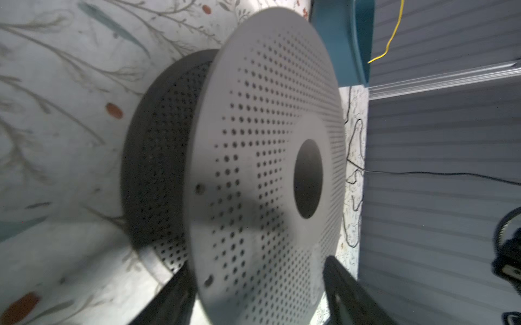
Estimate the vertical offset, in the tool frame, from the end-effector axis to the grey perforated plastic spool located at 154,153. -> It's 0.045 meters up in the gripper's frame.
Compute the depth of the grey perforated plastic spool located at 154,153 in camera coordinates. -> 0.106 meters, roughly.
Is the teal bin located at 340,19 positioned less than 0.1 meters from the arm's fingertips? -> Nope
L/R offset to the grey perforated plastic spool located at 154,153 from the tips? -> Something like 0.060 meters to the left.
